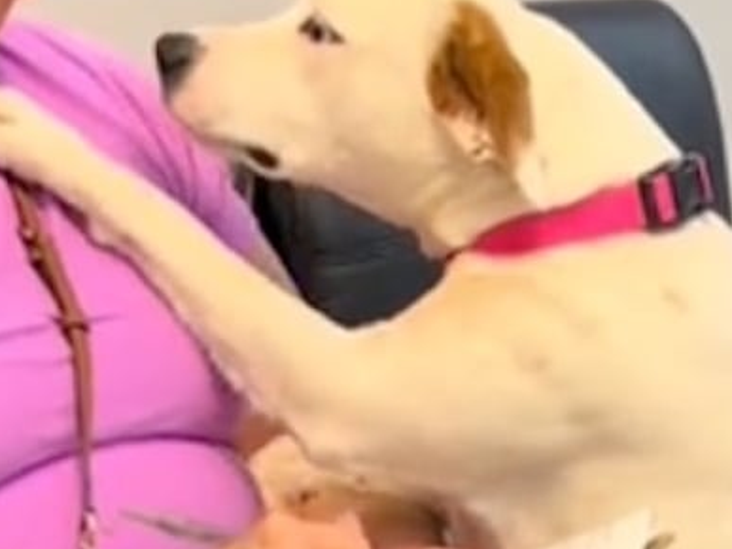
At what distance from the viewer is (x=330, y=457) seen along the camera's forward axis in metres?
1.59

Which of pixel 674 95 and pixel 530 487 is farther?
pixel 674 95

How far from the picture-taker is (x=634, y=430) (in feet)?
5.22

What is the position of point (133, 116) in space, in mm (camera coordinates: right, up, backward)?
(-145, 98, -1707)

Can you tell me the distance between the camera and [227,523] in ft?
5.17

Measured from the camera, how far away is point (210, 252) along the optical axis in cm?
158

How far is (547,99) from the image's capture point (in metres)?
1.60

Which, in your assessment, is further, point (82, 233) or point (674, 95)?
point (674, 95)

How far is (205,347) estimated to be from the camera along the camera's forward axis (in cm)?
159

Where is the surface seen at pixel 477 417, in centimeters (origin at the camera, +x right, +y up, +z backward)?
(6, -8, -158)

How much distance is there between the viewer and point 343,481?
1.67m

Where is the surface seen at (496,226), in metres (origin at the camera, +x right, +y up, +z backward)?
(0.08, 0.03, -1.61)

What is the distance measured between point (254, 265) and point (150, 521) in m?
0.22

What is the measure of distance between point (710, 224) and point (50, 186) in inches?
15.5

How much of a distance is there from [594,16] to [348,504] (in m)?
0.66

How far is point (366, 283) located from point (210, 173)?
310 millimetres

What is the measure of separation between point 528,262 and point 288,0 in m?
0.64

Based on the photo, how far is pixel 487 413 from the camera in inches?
62.3

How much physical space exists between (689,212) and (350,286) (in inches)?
18.0

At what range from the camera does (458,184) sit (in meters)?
1.61
